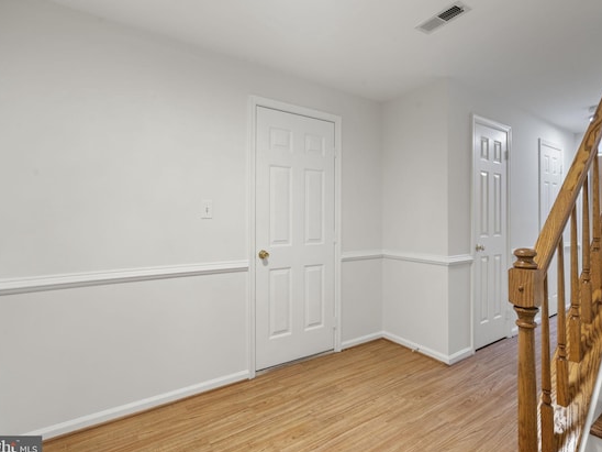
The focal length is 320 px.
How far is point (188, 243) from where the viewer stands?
232 centimetres

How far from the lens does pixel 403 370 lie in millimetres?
2634

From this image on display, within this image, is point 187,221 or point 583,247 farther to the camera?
point 187,221

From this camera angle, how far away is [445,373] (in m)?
2.56

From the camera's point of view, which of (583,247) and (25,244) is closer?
(583,247)

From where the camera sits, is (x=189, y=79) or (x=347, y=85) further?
(x=347, y=85)

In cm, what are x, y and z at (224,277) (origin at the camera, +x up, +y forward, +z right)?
(-39, 246, -57)

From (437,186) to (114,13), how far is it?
264 centimetres

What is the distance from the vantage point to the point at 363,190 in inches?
127

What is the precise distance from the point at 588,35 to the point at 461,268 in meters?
1.89

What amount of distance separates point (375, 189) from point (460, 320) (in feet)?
4.86

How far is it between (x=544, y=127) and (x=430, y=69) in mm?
2276

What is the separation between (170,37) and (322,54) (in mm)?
1064

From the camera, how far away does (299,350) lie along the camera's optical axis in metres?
2.81

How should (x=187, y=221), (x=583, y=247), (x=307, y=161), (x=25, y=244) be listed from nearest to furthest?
1. (x=583, y=247)
2. (x=25, y=244)
3. (x=187, y=221)
4. (x=307, y=161)

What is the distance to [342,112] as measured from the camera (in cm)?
307

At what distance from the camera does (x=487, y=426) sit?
188 cm

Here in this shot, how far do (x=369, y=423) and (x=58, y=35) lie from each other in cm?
294

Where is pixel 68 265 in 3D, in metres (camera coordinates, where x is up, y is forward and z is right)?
(-0.23, 1.96, -1.36)

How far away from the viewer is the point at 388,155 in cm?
330

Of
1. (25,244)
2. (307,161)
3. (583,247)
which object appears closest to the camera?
(583,247)

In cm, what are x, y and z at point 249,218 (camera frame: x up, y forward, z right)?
(6, 255, -40)

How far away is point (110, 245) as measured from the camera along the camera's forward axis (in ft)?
6.79
